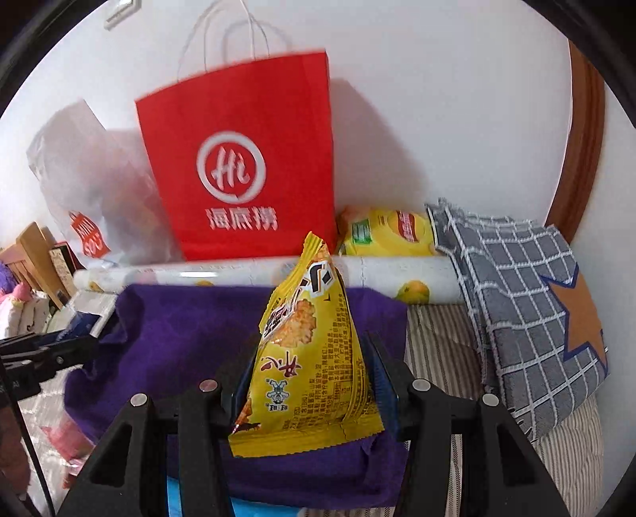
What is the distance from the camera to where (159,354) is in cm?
23.4

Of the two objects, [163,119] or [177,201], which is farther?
[177,201]

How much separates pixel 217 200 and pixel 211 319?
0.143m

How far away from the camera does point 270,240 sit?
0.969 ft

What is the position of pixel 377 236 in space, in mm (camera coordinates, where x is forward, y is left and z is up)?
(318, -85, 53)

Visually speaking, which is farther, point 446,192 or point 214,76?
point 446,192

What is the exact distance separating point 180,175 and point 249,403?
27.8cm

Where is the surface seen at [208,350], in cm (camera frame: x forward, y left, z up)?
(24.0, 11.4, -8.1)

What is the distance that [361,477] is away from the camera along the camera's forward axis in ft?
0.424

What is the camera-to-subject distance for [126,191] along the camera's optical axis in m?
0.265

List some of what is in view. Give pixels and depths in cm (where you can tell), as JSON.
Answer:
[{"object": "grey checked cloth", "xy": [525, 302]}, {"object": "yellow chip bag", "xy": [390, 235], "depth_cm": 32.1}, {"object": "yellow snack bag", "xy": [306, 358], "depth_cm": 8.3}, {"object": "purple cloth", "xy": [179, 338], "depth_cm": 25.0}]

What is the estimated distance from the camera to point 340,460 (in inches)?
5.86

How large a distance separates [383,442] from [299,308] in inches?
4.99

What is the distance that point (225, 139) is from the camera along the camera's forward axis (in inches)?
8.46

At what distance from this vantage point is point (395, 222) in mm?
339

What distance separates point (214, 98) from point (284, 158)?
100 mm

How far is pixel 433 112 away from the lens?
25.9 cm
